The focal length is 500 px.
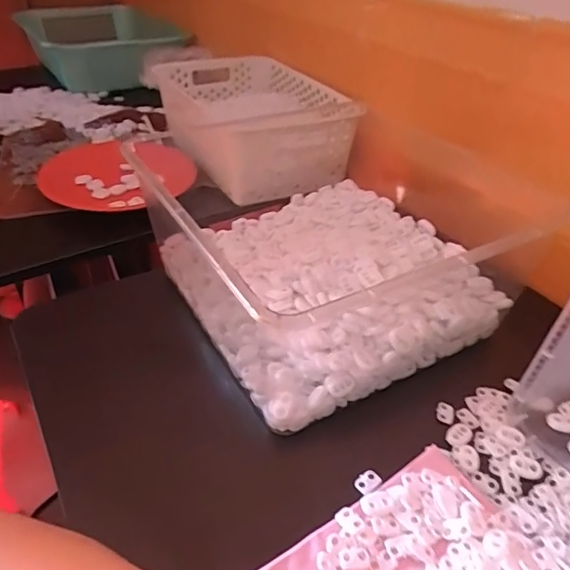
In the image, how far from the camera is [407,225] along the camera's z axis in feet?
1.75

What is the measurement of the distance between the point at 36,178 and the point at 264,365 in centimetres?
44.1

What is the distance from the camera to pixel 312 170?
2.224ft

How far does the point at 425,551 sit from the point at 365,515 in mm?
42

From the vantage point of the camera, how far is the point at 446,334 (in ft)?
1.40

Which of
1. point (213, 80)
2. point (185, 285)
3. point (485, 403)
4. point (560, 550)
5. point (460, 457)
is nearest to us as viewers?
point (560, 550)

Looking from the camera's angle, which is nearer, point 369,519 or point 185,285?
point 369,519

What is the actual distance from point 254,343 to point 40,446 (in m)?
1.16

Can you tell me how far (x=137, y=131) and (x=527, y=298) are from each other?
2.107ft

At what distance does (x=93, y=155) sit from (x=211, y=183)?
0.565 ft

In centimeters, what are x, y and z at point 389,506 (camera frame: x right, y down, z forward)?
(7.0, 14.8, 33.3)

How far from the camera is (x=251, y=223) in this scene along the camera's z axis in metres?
0.56

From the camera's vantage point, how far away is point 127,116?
778mm

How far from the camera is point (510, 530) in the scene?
0.32m

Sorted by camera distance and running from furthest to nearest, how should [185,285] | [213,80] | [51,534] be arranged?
[213,80] → [185,285] → [51,534]

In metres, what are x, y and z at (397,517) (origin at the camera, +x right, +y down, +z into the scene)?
(0.074, 0.154, 0.329)

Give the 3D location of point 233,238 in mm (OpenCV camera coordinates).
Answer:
(-56, -50, 541)

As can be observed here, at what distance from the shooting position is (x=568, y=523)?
1.101 feet

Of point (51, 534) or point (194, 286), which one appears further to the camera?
point (194, 286)

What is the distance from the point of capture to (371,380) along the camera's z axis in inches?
15.67

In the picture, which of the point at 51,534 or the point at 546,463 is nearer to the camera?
the point at 51,534

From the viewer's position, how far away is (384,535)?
0.32 m

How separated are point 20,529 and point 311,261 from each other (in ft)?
0.97
